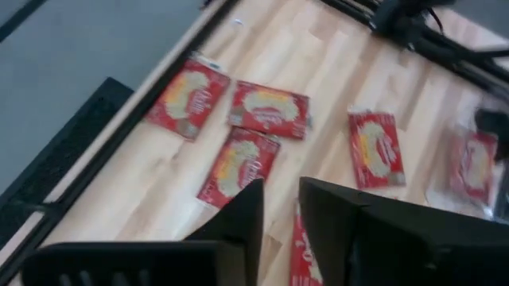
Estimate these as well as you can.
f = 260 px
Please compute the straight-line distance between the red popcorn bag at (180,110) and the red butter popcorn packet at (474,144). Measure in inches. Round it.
~25 inches
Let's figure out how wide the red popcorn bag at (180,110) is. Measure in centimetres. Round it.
Somewhere near 11 centimetres.
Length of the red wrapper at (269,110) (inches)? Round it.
6 inches, roughly.
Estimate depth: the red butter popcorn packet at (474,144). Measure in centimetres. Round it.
Roughly 57 centimetres from the viewpoint.
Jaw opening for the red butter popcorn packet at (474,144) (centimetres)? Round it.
My estimate is 9 centimetres.
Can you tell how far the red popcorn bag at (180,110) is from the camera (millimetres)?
Maybe 526 millimetres.
